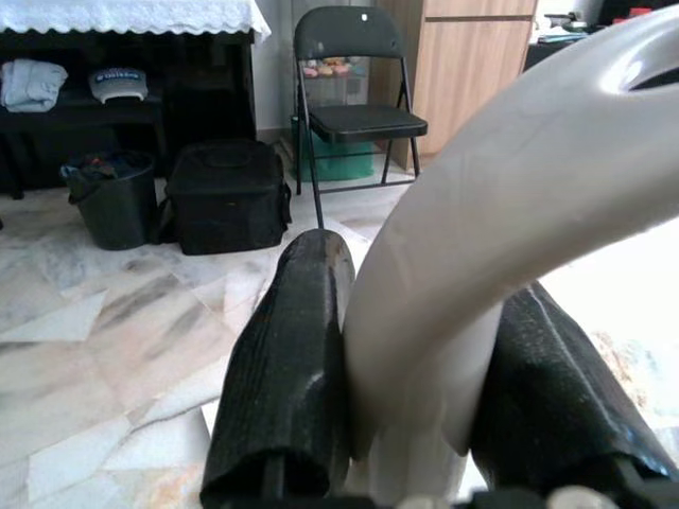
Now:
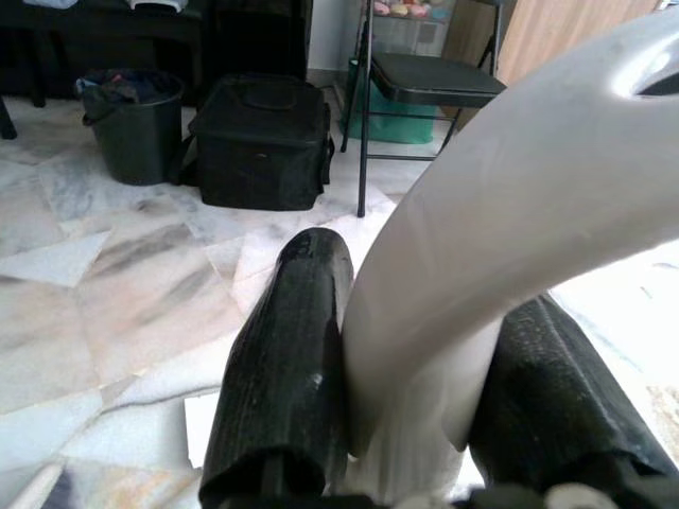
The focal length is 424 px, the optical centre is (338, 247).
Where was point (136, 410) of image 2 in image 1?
[160, 425]
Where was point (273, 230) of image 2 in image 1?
[250, 266]
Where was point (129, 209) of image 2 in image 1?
[120, 270]
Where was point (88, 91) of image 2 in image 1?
[73, 175]
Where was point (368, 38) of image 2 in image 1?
[303, 97]
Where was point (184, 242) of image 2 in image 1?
[173, 288]
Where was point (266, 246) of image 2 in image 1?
[247, 280]
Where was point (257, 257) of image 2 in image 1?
[240, 290]
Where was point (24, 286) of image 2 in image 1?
[40, 347]
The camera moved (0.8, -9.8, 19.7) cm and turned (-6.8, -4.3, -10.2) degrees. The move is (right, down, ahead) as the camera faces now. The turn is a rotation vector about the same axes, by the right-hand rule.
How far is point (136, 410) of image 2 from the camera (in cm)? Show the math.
In image 1: (160, 425)
Lens distortion: small
With the camera's turn undone = (160, 425) rotated by (6.8, 4.3, 10.2) degrees = (180, 336)
Parallax in y = 336 − 410 = -74 px
Pixels from centre = 336 − 247 = 89 px
Depth = (focal length × move down − pixels from centre × move ahead) ÷ parallax = (424 × (-9.8) − 89 × 19.7) ÷ (-74) = (-4155.2 − 1753.3) ÷ (-74) = -5908.5 ÷ (-74) = 79.8 cm
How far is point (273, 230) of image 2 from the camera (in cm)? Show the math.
In image 1: (250, 266)
Lens distortion: small
With the camera's turn undone = (250, 266) rotated by (6.8, 4.3, 10.2) degrees = (285, 203)
Parallax in y = 203 − 230 = -27 px
Pixels from centre = 203 − 247 = -44 px
Depth = (focal length × move down − pixels from centre × move ahead) ÷ parallax = (424 × (-9.8) − (-44) × 19.7) ÷ (-27) = (-4155.2 − (-866.8)) ÷ (-27) = -3288.4 ÷ (-27) = 121.8 cm
